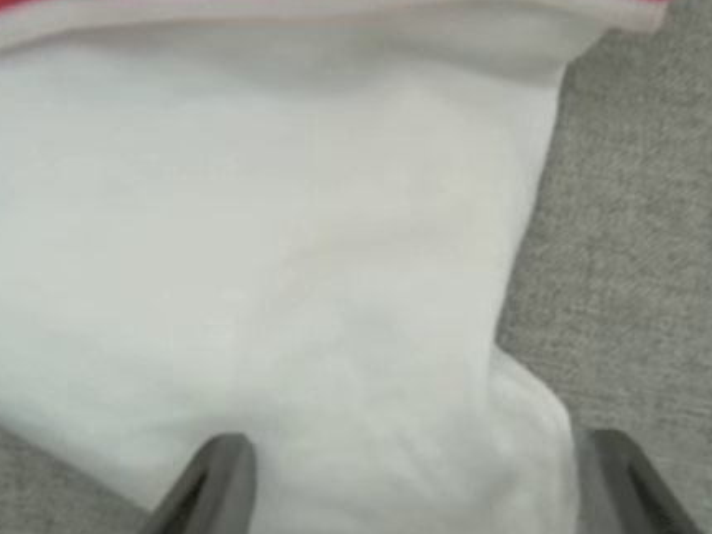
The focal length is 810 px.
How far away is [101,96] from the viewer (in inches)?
4.55

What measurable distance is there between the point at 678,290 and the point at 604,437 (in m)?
0.036

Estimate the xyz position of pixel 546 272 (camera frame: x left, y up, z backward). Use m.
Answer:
(-0.029, -0.001, -0.125)

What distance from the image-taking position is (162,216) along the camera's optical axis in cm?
11.3

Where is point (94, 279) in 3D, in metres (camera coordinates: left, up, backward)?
(0.034, -0.002, -0.108)

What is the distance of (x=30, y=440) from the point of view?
4.33 inches

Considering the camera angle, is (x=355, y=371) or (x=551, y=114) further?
(x=551, y=114)

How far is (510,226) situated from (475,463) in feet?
0.111

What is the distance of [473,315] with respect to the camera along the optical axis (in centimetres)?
10.4

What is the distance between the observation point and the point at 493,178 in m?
0.117

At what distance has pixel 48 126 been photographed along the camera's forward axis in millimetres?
113

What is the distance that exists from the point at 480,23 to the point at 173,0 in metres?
0.041

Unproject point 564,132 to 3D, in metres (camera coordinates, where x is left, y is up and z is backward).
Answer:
(-0.033, 0.021, -0.131)

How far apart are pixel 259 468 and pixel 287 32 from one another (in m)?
0.060

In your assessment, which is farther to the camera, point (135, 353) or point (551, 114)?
point (551, 114)

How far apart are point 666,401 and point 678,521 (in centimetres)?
3.9

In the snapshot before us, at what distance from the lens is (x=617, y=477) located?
0.092 metres

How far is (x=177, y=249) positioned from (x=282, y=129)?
0.076 ft

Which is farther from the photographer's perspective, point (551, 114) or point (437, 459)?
point (551, 114)

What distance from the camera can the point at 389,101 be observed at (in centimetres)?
12.1

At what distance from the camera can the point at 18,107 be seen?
0.370 ft
